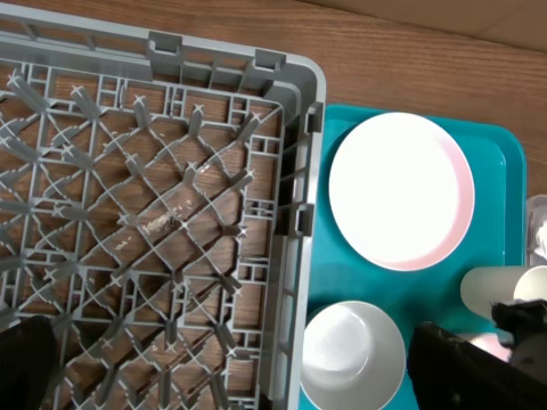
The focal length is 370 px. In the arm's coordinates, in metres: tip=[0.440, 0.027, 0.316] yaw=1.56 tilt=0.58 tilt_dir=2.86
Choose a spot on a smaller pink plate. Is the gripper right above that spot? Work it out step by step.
Smaller pink plate: at (400, 180)
Where the gripper would land: (182, 264)
Error right in the image ≈ 0.262 m
Error up in the image ≈ 0.100 m
Image right, in the arm's axes = (cos(yaw), sin(yaw)) = (cos(1.56), sin(1.56)) = (0.011, 1.000)
Image up, in the arm's axes = (-sin(yaw), cos(yaw)) = (-1.000, 0.011)
Move = error right × image right + error up × image up = 0.262 × (0.011, 1.000) + 0.100 × (-1.000, 0.011) = (-0.097, 0.263) m
Goal = tip + move = (0.440, 0.027) + (-0.097, 0.263) = (0.343, 0.290) m
Distance to move = √((-0.097)² + 0.263²) = 0.280 m
Lined up (within 0.02 m)? 0.280 ≥ 0.02, so no
